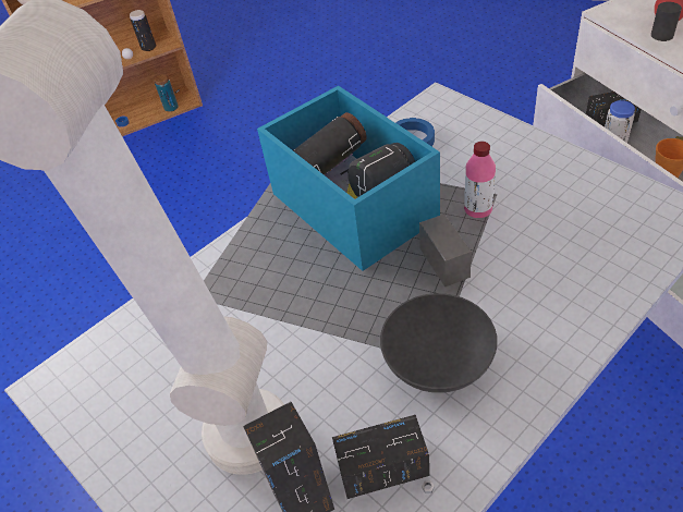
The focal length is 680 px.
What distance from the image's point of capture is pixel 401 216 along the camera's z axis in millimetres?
1255

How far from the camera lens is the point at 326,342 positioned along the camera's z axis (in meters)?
1.17

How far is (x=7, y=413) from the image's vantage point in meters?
2.04

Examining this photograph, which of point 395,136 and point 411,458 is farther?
point 395,136

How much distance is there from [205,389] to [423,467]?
0.34m

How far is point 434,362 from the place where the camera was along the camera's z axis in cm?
111.5

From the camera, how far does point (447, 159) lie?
1467 millimetres

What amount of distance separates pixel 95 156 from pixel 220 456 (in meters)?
0.55

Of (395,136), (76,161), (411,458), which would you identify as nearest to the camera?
(76,161)

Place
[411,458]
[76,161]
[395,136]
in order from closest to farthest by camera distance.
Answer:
[76,161]
[411,458]
[395,136]

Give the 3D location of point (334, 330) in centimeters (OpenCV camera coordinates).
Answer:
(-1.1, 13.1, 118.7)

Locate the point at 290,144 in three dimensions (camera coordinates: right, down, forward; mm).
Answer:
(-103, -226, 1386)

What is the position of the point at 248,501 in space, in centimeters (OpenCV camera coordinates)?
(-13.6, 36.2, 99.6)

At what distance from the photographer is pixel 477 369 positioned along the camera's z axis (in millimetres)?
1076

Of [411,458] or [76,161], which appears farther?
[411,458]

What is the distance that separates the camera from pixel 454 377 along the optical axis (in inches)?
42.88

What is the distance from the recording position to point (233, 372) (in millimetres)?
885

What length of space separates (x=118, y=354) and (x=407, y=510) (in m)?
0.58

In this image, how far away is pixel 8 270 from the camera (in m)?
2.44

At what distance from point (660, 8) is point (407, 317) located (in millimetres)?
1067

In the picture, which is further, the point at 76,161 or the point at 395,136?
the point at 395,136

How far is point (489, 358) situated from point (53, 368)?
0.75 meters

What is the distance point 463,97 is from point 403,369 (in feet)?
2.58
